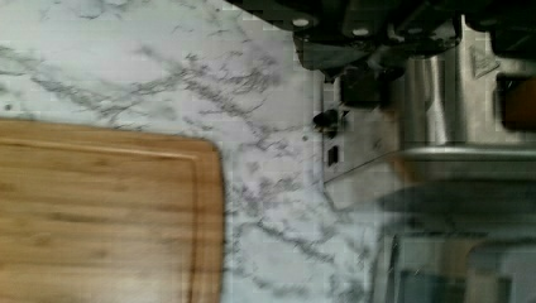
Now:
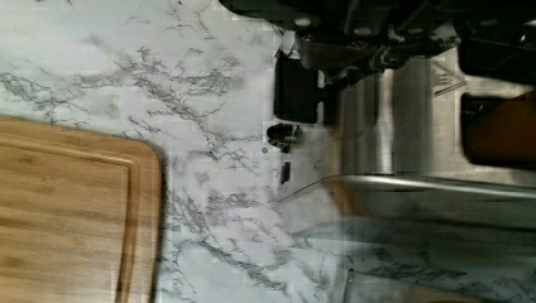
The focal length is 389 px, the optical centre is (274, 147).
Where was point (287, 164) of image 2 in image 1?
[334, 148]
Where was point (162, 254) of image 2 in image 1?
[225, 237]
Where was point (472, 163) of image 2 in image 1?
[509, 132]
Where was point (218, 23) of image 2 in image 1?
[252, 27]
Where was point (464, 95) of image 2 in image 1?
[498, 75]
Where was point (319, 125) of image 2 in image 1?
[377, 110]
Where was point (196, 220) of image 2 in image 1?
[252, 205]
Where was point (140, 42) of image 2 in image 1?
[187, 49]
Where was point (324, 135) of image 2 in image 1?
[383, 118]
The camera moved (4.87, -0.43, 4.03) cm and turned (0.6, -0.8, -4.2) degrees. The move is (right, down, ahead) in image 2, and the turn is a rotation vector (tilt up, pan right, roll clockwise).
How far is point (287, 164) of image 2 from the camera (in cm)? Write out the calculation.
In image 1: (334, 148)
Lens distortion: small
With the camera's turn undone = (334, 148) rotated by (-0.6, 0.8, 4.2) degrees = (339, 157)
Parallax in x = 339 - 287 = 52 px
Pixels from centre = 339 - 274 = 65 px
Depth = (focal length × move right - pixels from centre × move ahead) / parallax = (389 × 4.87 - 65 × 4.03) / 52 = (1894.43 - 261.95) / 52 = 1632.48 / 52 = 31.4 cm
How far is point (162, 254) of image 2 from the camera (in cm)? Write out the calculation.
In image 1: (225, 237)
Lens distortion: small
With the camera's turn undone = (225, 237) rotated by (-0.6, 0.8, 4.2) degrees = (224, 237)
Parallax in x = 224 - 162 = 62 px
Pixels from centre = 224 - 274 = -50 px
Depth = (focal length × move right - pixels from centre × move ahead) / parallax = (389 × 4.87 - (-50) × 4.03) / 62 = (1894.43 - (-201.5)) / 62 = 2095.93 / 62 = 33.8 cm
